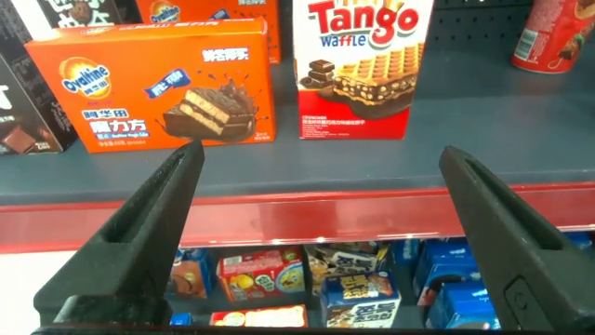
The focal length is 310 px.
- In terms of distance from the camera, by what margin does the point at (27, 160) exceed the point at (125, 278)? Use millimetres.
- approximately 209 mm
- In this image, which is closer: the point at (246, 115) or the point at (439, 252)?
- the point at (246, 115)
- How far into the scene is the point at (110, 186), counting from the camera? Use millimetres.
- approximately 250 mm
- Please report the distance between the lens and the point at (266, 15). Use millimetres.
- approximately 390 mm
